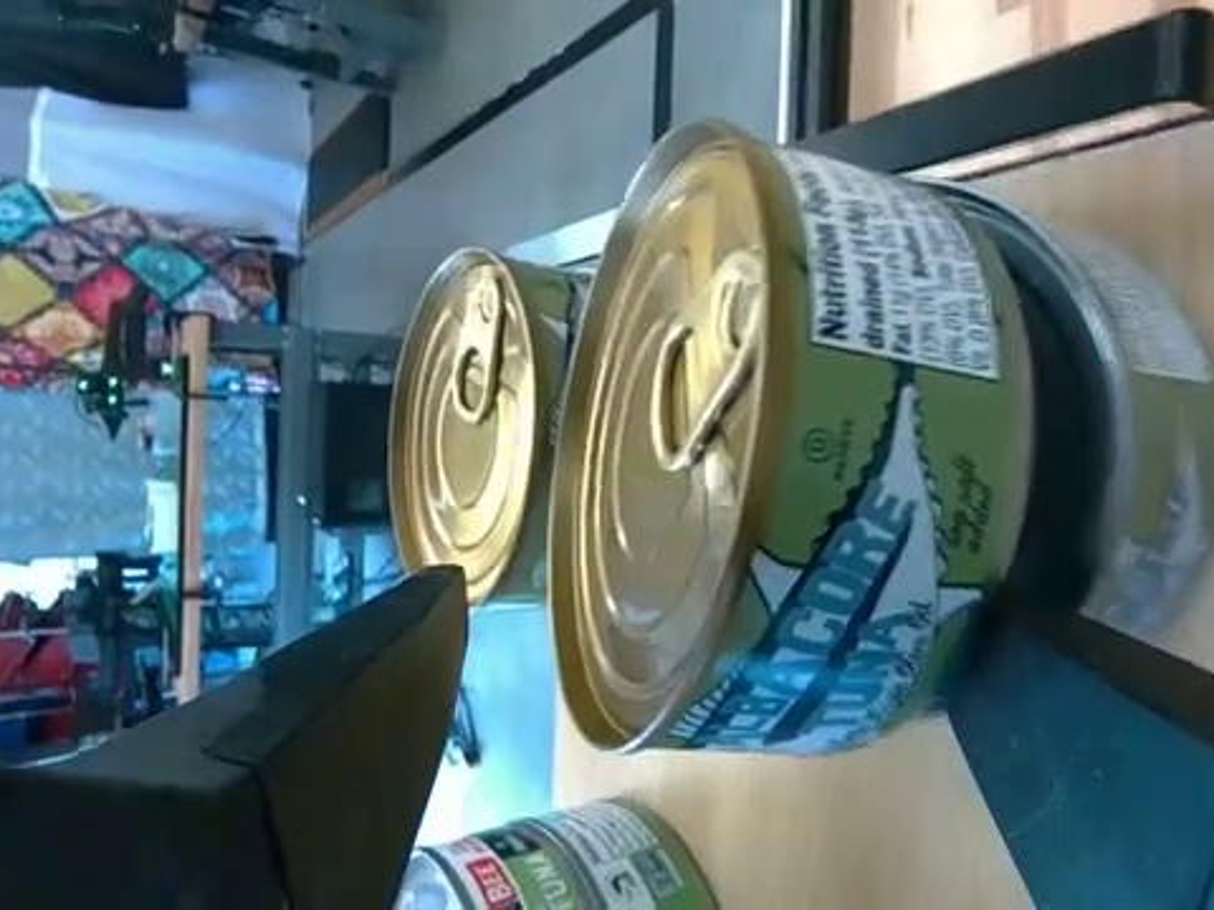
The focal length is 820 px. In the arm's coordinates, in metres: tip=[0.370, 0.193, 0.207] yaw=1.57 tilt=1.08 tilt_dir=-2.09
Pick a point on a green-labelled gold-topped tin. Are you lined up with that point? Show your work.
Green-labelled gold-topped tin: pixel (777, 433)
Spot straight below the gripper: (705, 605)
Error right in the image ≈ 0.024 m
Error up in the image ≈ 0.020 m
Image right, in the arm's axes = (cos(yaw), sin(yaw)) = (cos(1.57), sin(1.57)) = (0.001, 1.000)
Image up, in the arm's axes = (-sin(yaw), cos(yaw)) = (-1.000, 0.001)
Move = error right × image right + error up × image up = 0.024 × (0.001, 1.000) + 0.020 × (-1.000, 0.001) = (-0.020, 0.024) m
Target = tip + move = (0.370, 0.193) + (-0.020, 0.024) = (0.350, 0.217) m
Length of the move = √((-0.020)² + 0.024²) = 0.031 m
Lined up (within 0.02 m)? 0.031 ≥ 0.02, so no
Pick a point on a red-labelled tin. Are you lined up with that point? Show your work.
Red-labelled tin: pixel (572, 868)
Spot straight below the gripper: (705, 605)
Error right in the image ≈ -0.110 m
Error up in the image ≈ -0.076 m
Image right, in the arm's axes = (cos(yaw), sin(yaw)) = (cos(1.57), sin(1.57)) = (0.001, 1.000)
Image up, in the arm's axes = (-sin(yaw), cos(yaw)) = (-1.000, 0.001)
Move = error right × image right + error up × image up = -0.110 × (0.001, 1.000) + (-0.076) × (-1.000, 0.001) = (0.076, -0.110) m
Target = tip + move = (0.370, 0.193) + (0.076, -0.110) = (0.446, 0.083) m
Length of the move = √(0.076² + (-0.110)²) = 0.134 m
Lined up (within 0.02 m)? 0.134 ≥ 0.02, so no
